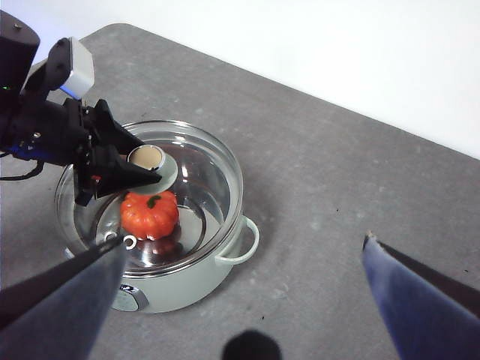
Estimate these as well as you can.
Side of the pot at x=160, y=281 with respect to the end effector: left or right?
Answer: left
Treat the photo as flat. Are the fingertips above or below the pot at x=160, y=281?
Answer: above
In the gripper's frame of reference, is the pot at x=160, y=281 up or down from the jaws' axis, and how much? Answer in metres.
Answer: 0.179 down
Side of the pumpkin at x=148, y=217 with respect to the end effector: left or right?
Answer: left
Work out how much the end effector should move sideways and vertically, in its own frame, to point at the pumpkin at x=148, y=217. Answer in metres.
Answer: 0.132 to the left and 0.143 down
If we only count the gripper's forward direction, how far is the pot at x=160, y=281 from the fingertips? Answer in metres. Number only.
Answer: 0.206
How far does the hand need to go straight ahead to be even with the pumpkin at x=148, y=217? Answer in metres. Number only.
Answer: 0.296
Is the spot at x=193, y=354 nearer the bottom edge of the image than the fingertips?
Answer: yes
